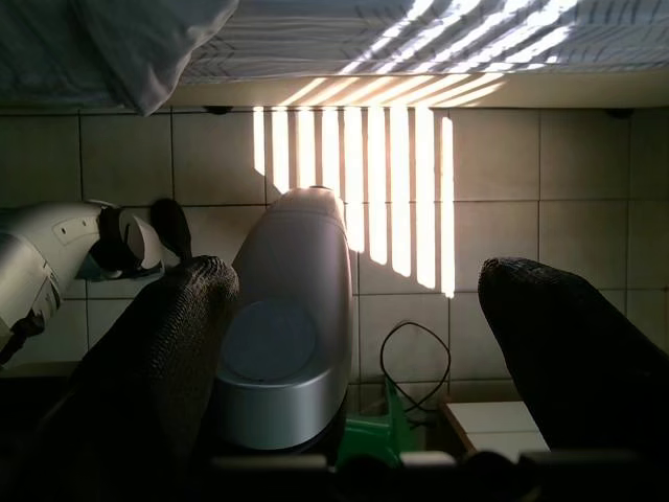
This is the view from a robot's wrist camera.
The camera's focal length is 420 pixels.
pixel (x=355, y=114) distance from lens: 84.2 cm.
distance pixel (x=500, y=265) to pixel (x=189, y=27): 40.1 cm.
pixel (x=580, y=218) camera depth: 88.4 cm.
